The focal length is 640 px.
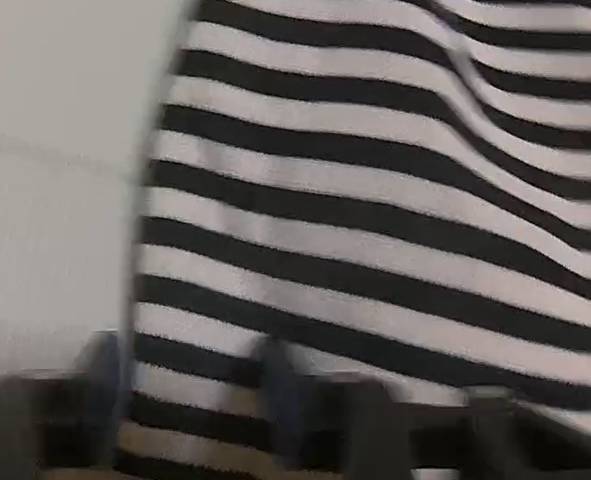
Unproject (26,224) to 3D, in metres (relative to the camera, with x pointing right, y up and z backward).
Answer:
(-0.084, 0.004, -0.187)

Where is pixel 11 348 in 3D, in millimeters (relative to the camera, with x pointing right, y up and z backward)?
(-85, -34, -178)

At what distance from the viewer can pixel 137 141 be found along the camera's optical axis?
204 mm

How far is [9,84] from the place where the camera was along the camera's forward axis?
7.55 inches

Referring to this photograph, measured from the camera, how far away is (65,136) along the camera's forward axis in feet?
0.643

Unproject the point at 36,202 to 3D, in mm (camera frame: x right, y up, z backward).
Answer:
(-81, 11, -189)

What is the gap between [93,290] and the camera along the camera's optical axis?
7.52 inches

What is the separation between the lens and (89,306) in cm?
19.0

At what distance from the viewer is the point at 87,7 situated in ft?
0.677

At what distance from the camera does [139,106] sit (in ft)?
0.678

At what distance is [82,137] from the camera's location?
0.198 metres

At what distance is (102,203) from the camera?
0.646ft
